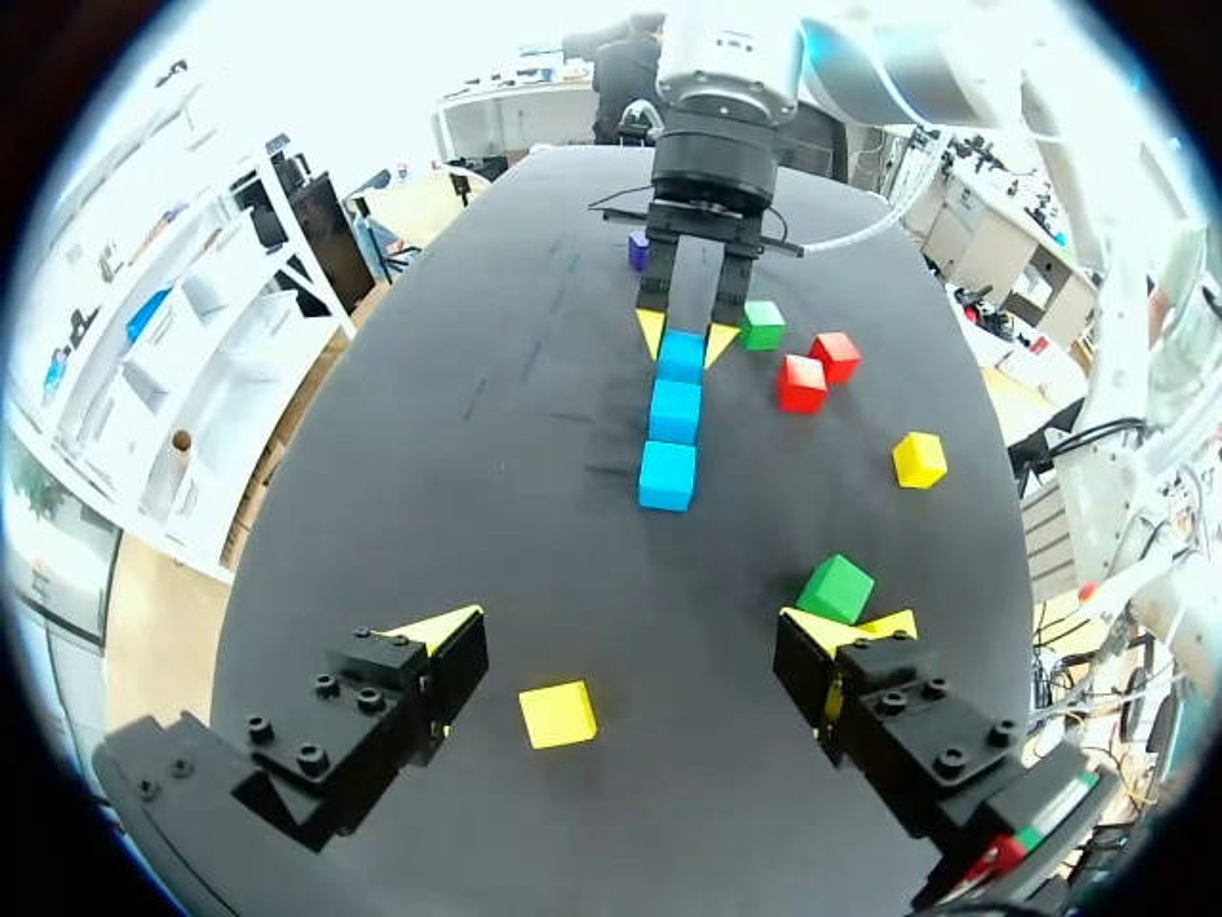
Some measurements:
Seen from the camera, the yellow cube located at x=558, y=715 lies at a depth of 0.16 m.
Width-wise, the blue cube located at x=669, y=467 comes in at 0.03 m.
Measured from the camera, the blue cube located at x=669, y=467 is 0.23 m away.
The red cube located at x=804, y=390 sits 0.26 m from the camera.
